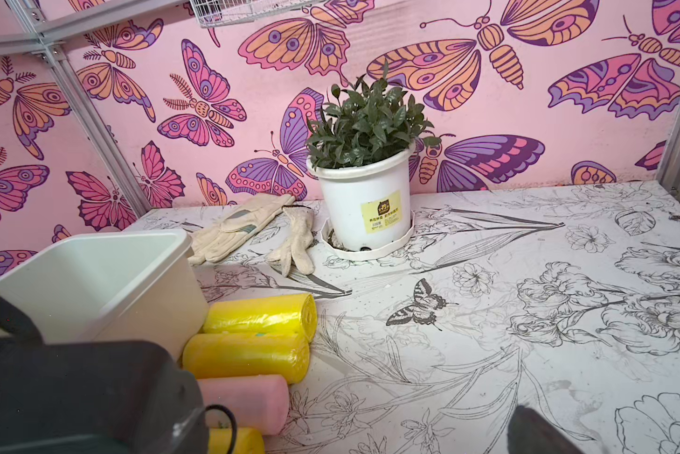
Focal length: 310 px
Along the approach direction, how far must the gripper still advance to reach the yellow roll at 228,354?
about 0.191 m
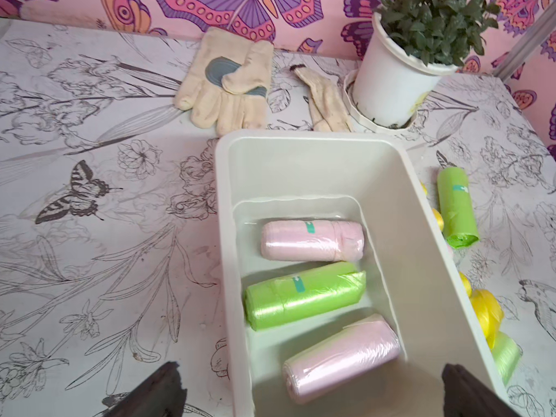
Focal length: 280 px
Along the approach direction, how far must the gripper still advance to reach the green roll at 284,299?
about 0.179 m
